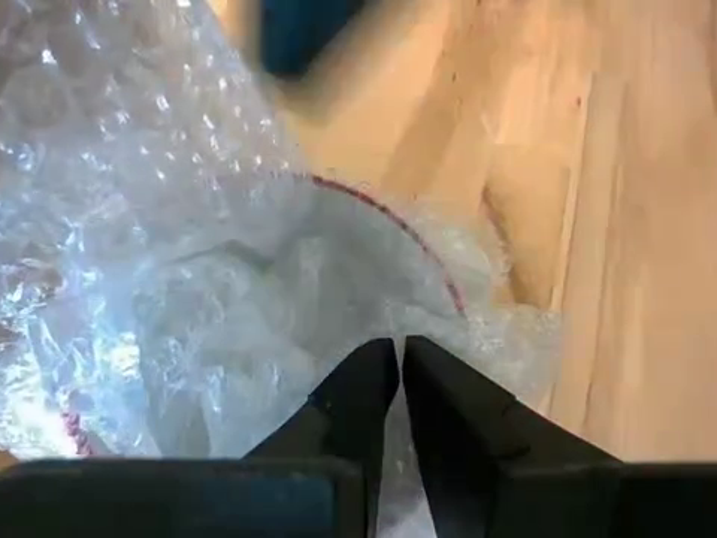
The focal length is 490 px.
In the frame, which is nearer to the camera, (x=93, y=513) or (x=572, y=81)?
(x=93, y=513)

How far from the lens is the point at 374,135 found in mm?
237

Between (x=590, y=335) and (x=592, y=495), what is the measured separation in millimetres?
185

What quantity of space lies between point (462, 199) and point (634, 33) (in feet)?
0.57

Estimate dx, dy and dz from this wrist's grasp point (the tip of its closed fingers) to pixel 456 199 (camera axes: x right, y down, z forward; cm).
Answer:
(3.7, -5.2, 11.8)

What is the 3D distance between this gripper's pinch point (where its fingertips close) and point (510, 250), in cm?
12.8

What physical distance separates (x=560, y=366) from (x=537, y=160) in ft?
0.34

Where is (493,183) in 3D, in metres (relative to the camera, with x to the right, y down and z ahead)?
(0.065, -0.041, 0.233)

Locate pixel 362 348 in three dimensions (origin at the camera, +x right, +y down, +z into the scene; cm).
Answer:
(0.1, 1.6, 9.8)

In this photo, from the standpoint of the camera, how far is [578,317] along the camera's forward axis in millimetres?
209

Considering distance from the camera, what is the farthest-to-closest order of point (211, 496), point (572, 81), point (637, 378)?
point (572, 81) > point (637, 378) > point (211, 496)

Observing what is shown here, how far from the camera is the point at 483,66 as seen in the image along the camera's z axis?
26.5 centimetres

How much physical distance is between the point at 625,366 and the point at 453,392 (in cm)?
15.9

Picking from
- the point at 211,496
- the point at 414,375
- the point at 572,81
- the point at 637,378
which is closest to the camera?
the point at 211,496

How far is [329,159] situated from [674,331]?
0.17 meters

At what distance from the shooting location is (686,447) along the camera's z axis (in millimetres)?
191

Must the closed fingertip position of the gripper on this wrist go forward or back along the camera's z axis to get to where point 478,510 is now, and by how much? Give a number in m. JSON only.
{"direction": "back", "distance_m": 0.047}

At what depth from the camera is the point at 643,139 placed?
25.6 cm

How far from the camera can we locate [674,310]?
8.49 inches

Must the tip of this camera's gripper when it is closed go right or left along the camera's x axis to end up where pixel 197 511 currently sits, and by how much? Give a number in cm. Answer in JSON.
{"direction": "left", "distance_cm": 2.0}

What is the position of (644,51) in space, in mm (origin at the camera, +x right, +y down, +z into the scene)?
(170, -129, 288)

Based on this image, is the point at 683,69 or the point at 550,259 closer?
the point at 550,259

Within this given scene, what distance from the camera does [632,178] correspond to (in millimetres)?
244

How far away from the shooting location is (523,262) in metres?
0.22

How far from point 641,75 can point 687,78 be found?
0.03m

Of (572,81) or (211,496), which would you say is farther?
(572,81)

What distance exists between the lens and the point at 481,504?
0.203 ft
